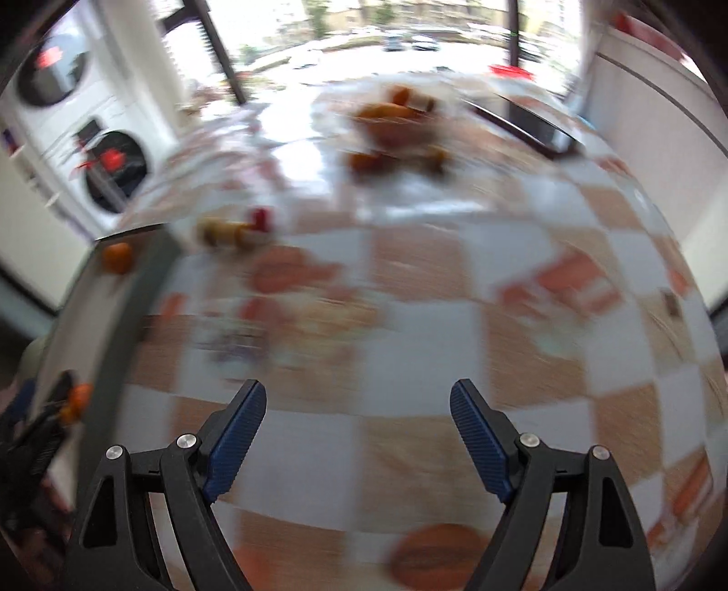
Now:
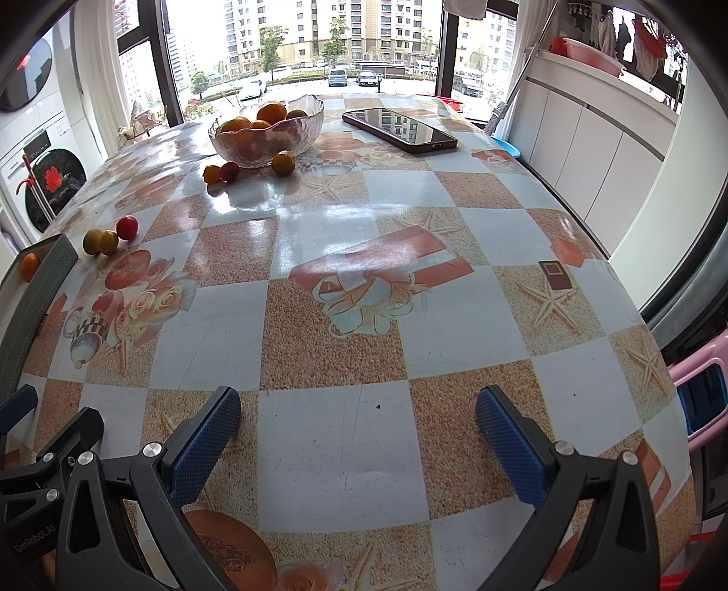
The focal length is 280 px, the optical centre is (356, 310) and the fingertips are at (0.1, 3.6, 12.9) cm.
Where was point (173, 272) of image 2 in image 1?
[349, 279]
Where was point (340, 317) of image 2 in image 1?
[542, 341]
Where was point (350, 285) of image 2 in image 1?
[543, 309]
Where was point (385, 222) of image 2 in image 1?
[555, 241]
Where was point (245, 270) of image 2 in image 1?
[442, 285]
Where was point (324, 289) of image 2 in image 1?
[522, 311]
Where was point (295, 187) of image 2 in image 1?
[456, 187]
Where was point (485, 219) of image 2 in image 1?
[624, 245]
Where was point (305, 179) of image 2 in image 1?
[466, 180]
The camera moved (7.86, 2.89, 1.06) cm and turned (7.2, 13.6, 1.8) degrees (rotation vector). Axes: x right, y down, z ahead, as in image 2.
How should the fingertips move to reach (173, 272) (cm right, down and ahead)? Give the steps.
In image 1: (349, 279)
Lens distortion: too large to triangulate
Depth ≈ 15.9 cm
Right of the camera ≈ -12.4 cm
Down from the camera ≈ -2.6 cm
Offset = (right, down, depth) - fingertips = (-12.4, -2.6, 15.9) - (0.1, 3.6, 12.9) = (-12.5, -6.2, 3.0) cm
Would closing now pinch that exact spot? no
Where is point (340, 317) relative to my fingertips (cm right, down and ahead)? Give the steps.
In image 1: (542, 341)
Lens distortion: too large to triangulate
Depth ≈ 13.7 cm
Right of the camera = (x - centre x) · depth / focal length = (340 - 356) · 13.7 / 280 = -0.8 cm
Down from the camera = (y - centre y) · depth / focal length = (317 - 310) · 13.7 / 280 = 0.3 cm
Offset = (right, down, depth) - fingertips = (-0.8, 0.3, 13.7) - (0.1, 3.6, 12.9) = (-0.9, -3.3, 0.8) cm
Would closing now pinch that exact spot? no
